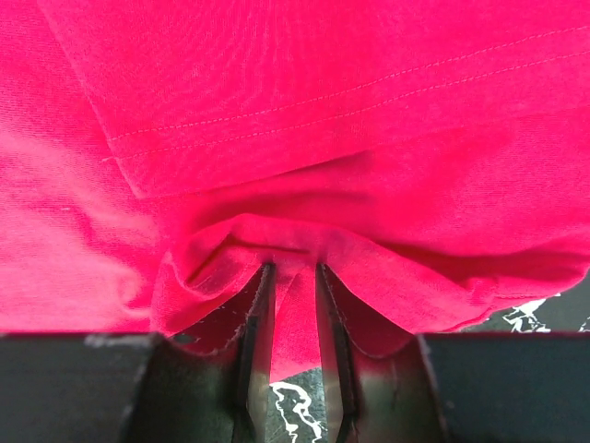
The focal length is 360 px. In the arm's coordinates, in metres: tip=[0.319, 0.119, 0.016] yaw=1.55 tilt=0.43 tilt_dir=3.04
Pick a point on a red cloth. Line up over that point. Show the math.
Red cloth: pixel (398, 143)
Going straight down, the gripper lands at: (294, 270)
Gap right in the picture ~ 0.039 m
Gap up in the picture ~ 0.052 m
Picture right, in the arm's axes = (cos(yaw), sin(yaw)) = (cos(1.55), sin(1.55)) = (0.021, 1.000)
Picture up, in the arm's axes = (-sin(yaw), cos(yaw)) = (-1.000, 0.021)
Move = gap right * picture right + gap up * picture up = 0.039 * (0.021, 1.000) + 0.052 * (-1.000, 0.021) = (-0.051, 0.040) m
Goal = tip + move = (0.319, 0.119) + (-0.051, 0.040) = (0.268, 0.159) m
Distance to move = sqrt((-0.051)**2 + 0.040**2) = 0.065 m
Already lined up (within 0.02 m)? 0.065 >= 0.02, so no
